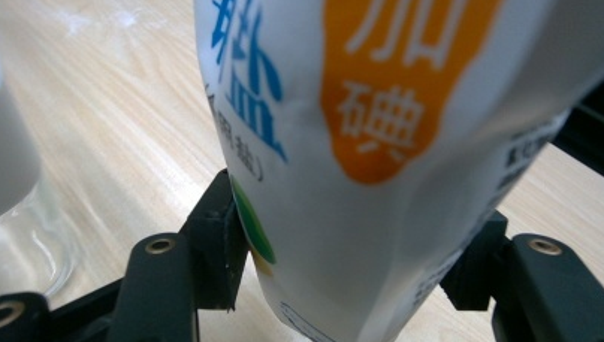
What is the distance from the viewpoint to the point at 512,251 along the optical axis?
6.8 cm

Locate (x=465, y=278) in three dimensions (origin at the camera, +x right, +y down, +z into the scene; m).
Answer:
(0.038, 0.025, 0.076)

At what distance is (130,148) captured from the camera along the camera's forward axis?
207mm

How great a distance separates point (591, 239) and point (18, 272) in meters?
0.413

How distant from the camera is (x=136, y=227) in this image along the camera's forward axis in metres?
0.174

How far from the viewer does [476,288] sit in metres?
0.077

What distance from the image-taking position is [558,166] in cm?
36.9

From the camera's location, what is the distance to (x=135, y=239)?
0.170 meters

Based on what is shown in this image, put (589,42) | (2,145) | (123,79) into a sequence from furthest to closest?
(123,79)
(2,145)
(589,42)

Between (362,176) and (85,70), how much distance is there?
0.272 metres

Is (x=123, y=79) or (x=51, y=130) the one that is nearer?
(x=51, y=130)

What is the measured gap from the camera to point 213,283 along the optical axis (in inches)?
2.95

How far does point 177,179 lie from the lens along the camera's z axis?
202 mm

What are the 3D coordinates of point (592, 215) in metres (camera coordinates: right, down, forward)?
(0.287, 0.044, 0.320)

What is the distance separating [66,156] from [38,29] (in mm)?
146

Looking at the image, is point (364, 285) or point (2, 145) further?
point (2, 145)

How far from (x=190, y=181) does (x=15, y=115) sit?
0.115 meters

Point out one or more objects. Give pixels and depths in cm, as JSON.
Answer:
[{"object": "bag", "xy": [359, 138], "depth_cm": 4.3}, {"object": "jar", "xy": [6, 197], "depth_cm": 9.4}]
